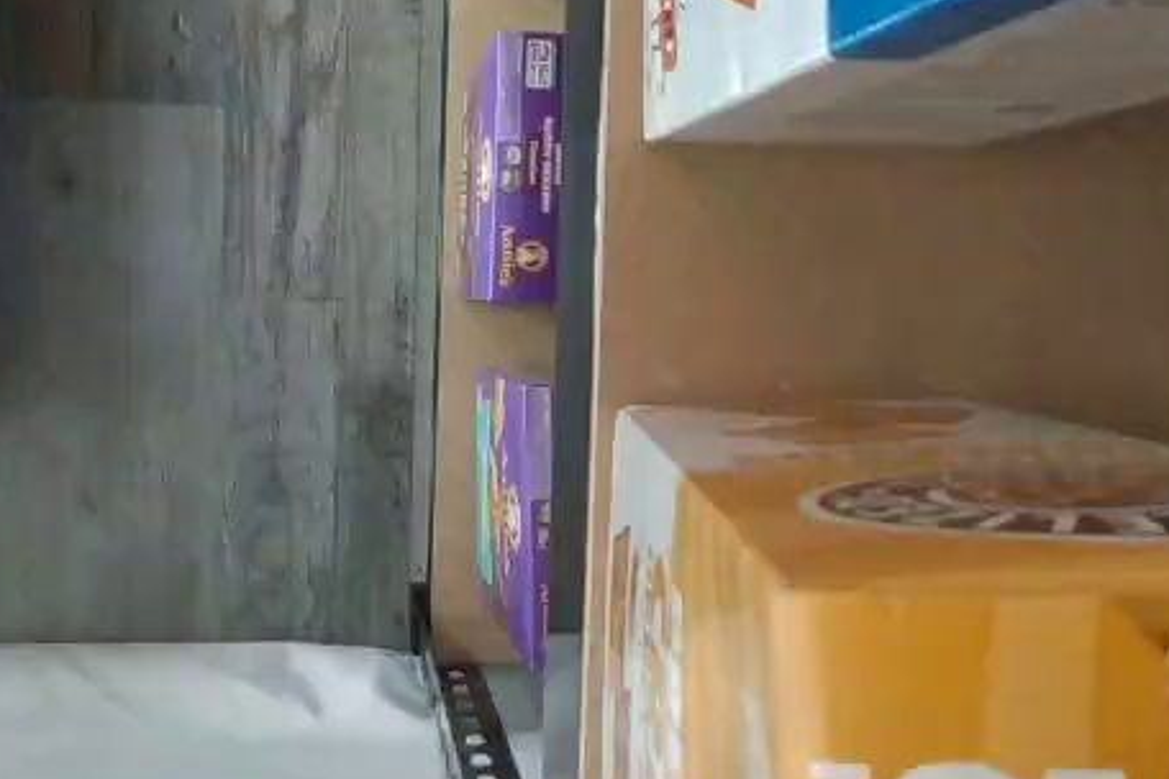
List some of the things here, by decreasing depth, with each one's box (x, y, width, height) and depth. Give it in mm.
1. purple box: [479, 372, 72, 297]; 781 mm
2. purple box: [459, 31, 105, 274]; 771 mm

